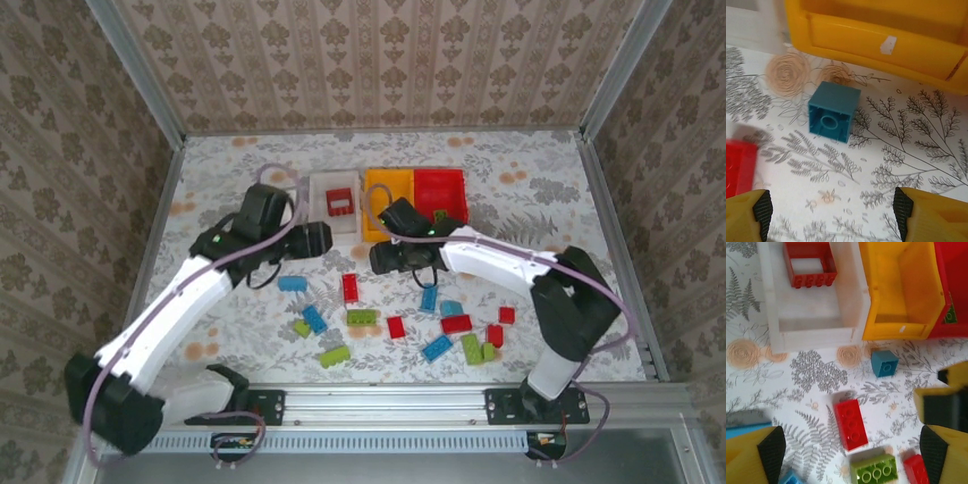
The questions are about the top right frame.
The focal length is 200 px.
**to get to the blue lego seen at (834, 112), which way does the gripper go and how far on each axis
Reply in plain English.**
Approximately 0.2 centimeters to the right, 1.8 centimeters up and 6.2 centimeters forward.

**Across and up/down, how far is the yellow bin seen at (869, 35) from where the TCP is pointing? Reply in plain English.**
Needs 2.2 centimeters to the right and 6.8 centimeters up to point at the yellow bin seen at (869, 35).

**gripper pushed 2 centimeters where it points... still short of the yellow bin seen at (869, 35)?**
yep

